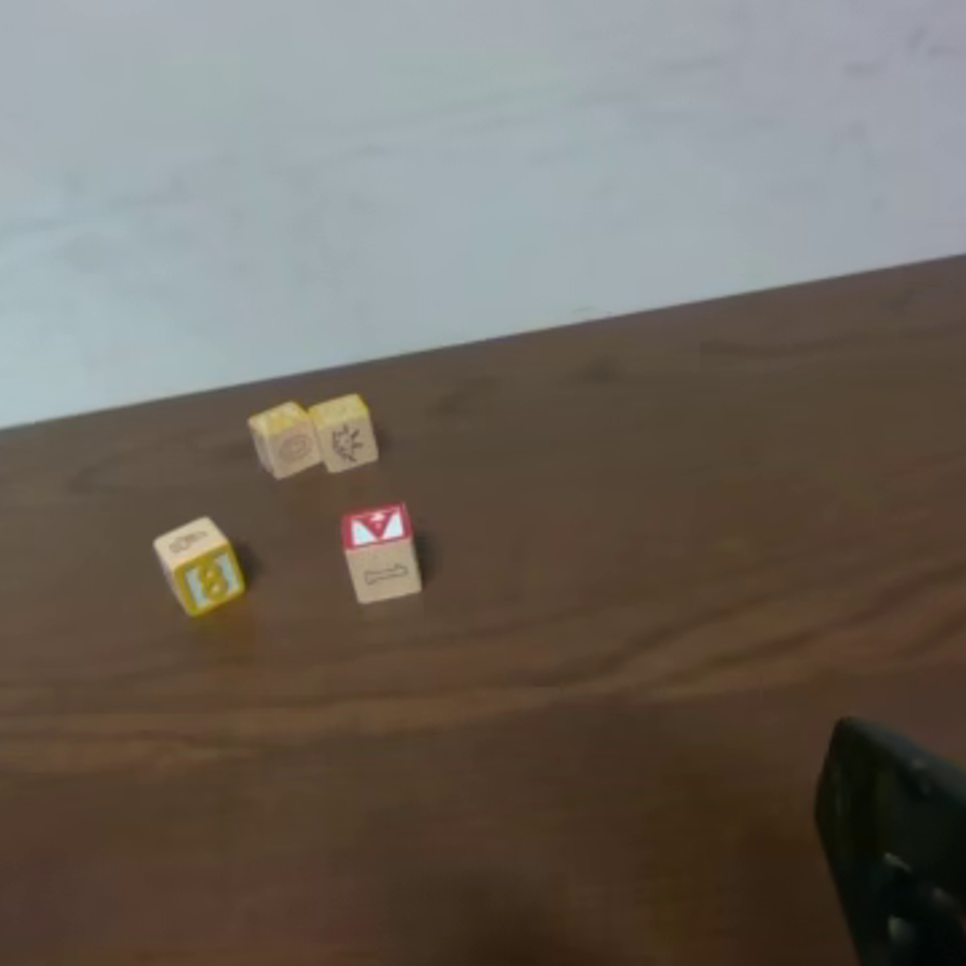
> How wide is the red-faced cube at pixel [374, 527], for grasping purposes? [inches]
1.1 inches
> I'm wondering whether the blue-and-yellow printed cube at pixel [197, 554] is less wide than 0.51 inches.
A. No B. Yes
A. No
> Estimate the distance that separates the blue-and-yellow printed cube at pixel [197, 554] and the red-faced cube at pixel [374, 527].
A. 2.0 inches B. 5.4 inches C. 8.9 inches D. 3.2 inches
D. 3.2 inches
